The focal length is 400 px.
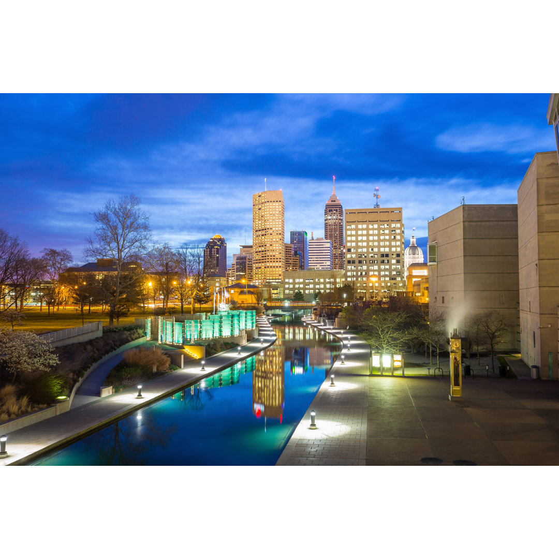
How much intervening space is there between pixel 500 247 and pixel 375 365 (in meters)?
18.9

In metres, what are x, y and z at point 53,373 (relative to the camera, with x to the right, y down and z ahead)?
(-10.17, 4.25, 18.06)

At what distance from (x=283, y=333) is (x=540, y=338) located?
32.9 metres

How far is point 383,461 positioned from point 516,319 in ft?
98.2

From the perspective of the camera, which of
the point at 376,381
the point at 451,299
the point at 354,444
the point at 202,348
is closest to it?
the point at 354,444

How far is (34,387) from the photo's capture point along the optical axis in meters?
16.3

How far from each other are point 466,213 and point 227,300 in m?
43.2

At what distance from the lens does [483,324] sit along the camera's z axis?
107 ft

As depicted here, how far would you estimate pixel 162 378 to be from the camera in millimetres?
22969

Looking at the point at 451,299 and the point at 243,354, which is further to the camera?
the point at 451,299

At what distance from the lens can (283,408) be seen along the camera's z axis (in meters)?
19.0

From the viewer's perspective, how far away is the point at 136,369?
22469mm

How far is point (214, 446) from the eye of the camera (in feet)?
45.9

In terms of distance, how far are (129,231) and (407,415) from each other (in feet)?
104

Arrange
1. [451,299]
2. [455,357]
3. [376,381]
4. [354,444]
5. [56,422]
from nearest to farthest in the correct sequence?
[354,444] < [56,422] < [455,357] < [376,381] < [451,299]

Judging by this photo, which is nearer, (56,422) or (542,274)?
(56,422)

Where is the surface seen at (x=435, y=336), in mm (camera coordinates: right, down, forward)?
(11823, 4294, 30406)

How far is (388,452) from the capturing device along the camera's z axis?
38.8 feet

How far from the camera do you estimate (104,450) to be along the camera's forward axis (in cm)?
1308

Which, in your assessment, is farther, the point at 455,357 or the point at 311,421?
the point at 455,357

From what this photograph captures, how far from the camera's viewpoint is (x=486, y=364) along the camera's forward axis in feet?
95.1

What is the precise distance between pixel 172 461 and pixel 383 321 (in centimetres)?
2232

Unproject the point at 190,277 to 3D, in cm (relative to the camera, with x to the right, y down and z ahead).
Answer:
(-1390, -36, 6247)
